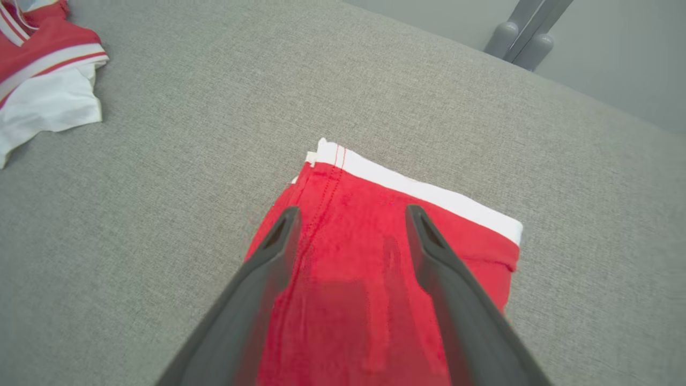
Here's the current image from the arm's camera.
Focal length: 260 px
What distance is the point at (119, 323) from the camera at in centimeters?
18.3 cm.
camera distance: the point at (517, 72) less than the point at (233, 298)?
No.
Camera-to-point at (241, 336) range in centimeters?
6.2 cm.
